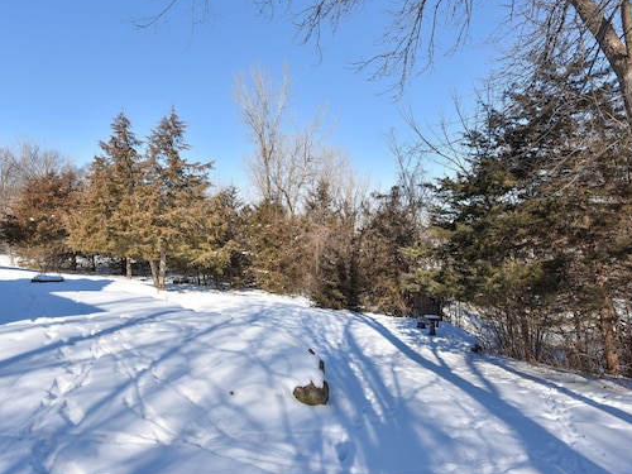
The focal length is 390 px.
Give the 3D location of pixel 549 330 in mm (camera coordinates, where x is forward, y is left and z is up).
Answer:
(7255, -4208, -1689)

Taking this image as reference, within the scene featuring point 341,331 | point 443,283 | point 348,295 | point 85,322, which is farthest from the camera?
point 348,295

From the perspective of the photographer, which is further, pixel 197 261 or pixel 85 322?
pixel 197 261

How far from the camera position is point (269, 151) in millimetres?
23894

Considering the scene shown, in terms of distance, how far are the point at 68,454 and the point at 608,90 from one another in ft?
21.6

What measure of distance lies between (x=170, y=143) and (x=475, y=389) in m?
14.6

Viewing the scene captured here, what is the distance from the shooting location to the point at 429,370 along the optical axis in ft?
21.0

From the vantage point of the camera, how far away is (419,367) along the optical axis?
6.63m

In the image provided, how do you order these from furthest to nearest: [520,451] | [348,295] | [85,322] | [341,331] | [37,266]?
[37,266] > [348,295] > [341,331] > [85,322] > [520,451]

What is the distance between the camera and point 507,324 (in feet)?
25.8

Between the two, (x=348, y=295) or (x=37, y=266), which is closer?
(x=348, y=295)

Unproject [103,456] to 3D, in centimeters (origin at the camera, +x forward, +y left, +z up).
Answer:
(255, 141, -145)

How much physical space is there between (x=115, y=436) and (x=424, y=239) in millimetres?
12319

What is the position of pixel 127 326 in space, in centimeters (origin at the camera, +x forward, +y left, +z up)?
(602, 295, -140)

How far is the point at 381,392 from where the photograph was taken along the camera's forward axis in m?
5.19

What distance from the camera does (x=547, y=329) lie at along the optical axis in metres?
7.24

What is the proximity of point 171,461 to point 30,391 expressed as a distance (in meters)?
1.66

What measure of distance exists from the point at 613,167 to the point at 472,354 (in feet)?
13.1

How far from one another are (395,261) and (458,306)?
2624 millimetres

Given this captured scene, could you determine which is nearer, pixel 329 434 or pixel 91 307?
pixel 329 434

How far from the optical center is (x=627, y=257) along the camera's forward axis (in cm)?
579

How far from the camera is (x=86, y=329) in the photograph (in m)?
5.69

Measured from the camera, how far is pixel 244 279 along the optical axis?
1771 centimetres
